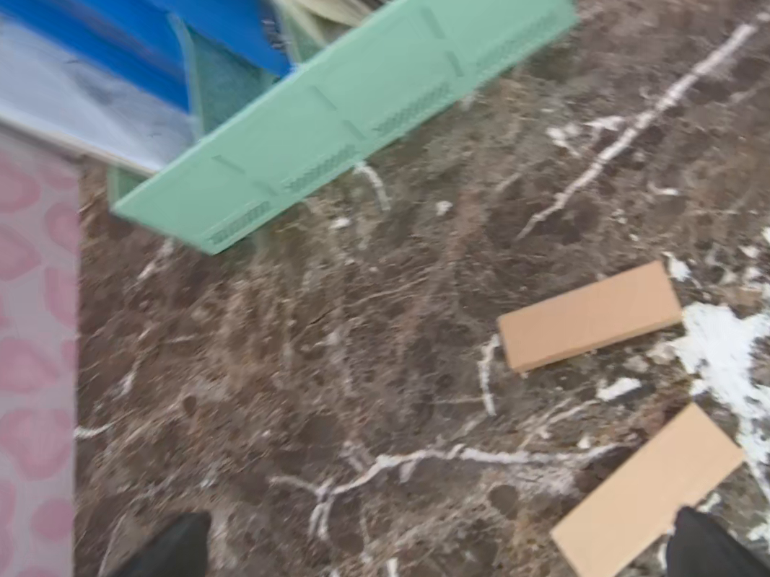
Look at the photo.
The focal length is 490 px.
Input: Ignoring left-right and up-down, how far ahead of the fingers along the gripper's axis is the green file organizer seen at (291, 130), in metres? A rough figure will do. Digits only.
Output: 0.26
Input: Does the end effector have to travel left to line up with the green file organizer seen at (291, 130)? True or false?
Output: True
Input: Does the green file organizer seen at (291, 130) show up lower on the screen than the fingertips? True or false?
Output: False
